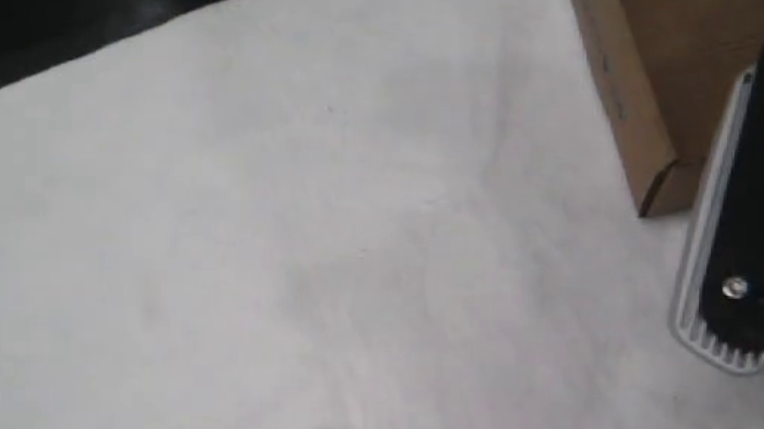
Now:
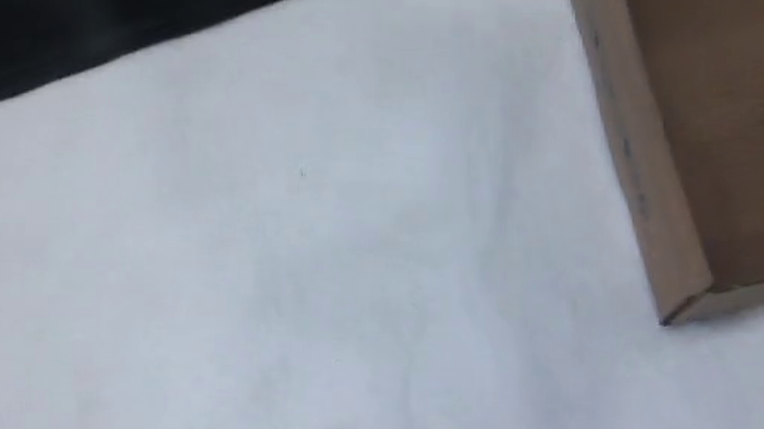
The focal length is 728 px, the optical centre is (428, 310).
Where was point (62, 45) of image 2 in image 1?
[119, 11]
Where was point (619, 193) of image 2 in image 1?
[604, 110]
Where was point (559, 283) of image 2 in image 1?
[553, 189]
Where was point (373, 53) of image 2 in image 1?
[387, 4]
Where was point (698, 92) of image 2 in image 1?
[671, 18]
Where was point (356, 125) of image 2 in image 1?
[374, 65]
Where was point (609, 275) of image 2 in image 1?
[596, 180]
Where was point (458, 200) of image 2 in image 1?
[464, 124]
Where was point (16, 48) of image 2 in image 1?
[80, 16]
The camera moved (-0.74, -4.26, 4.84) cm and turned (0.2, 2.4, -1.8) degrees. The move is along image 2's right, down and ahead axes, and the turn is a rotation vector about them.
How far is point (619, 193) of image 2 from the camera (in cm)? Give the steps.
Match in image 1: (604, 110)
Lens distortion: small
Without the rotation = (604, 110) rotated by (-0.2, -2.4, 1.8) degrees = (578, 120)
Shift in y = 120 - 193 = -73 px
Pixels from centre = 120 - 310 = -190 px
Depth = (focal length · move down - pixels from centre · move ahead) / shift = (728 · (-4.26) - (-190) · 4.84) / (-73) = (-3101.28 - (-919.6)) / (-73) = -2181.68 / (-73) = 29.9 cm
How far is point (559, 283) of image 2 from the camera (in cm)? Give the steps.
Match in image 1: (553, 189)
Lens distortion: small
Without the rotation = (553, 189) rotated by (-0.2, -2.4, 1.8) degrees = (525, 196)
Shift in y = 196 - 283 = -87 px
Pixels from centre = 196 - 310 = -114 px
Depth = (focal length · move down - pixels from centre · move ahead) / shift = (728 · (-4.26) - (-114) · 4.84) / (-87) = (-3101.28 - (-551.76)) / (-87) = -2549.52 / (-87) = 29.3 cm
